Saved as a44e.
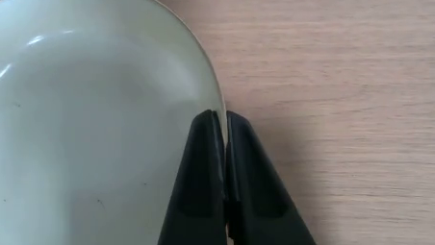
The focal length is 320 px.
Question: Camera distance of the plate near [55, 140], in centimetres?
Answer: About 14.4 centimeters

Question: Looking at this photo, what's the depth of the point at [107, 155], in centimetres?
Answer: About 14.1 centimeters

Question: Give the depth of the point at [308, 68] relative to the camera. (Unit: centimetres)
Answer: About 15.4 centimeters

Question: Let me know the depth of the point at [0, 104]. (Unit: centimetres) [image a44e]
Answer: About 15.0 centimeters

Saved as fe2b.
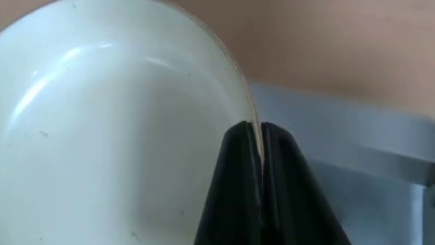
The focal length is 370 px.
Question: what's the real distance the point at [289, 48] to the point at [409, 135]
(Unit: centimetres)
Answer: About 35.8 centimeters

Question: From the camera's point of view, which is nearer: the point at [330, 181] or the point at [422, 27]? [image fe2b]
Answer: The point at [422, 27]

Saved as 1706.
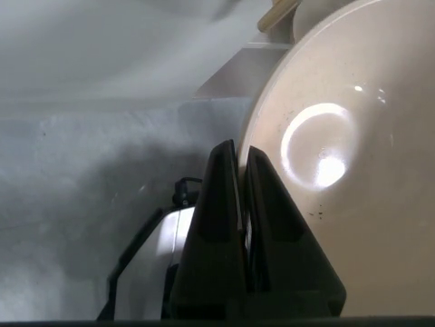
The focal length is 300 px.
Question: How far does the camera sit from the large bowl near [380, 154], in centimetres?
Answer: About 19.7 centimeters

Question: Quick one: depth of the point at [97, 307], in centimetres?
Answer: About 70.4 centimeters

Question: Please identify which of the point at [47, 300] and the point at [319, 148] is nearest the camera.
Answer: The point at [319, 148]

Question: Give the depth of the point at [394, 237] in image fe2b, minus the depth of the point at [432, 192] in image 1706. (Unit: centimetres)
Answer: 64.0 centimeters

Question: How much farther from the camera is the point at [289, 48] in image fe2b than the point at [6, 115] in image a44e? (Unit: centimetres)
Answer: 4.0 centimeters

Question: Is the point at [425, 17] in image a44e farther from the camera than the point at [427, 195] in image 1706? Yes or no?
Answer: No

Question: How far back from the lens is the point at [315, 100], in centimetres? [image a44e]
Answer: About 14.8 centimeters

